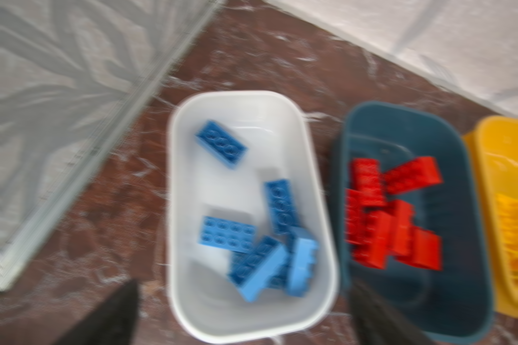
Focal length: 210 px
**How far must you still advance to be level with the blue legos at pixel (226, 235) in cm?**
Around 13.0 centimetres.

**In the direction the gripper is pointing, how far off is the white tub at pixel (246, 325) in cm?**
Around 4.9 centimetres.

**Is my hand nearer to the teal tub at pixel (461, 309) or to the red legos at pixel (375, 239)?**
The red legos.

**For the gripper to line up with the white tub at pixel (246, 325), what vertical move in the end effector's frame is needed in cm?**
Down: 11.4 centimetres.

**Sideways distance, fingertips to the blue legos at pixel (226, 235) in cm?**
Left: 1.7 centimetres.

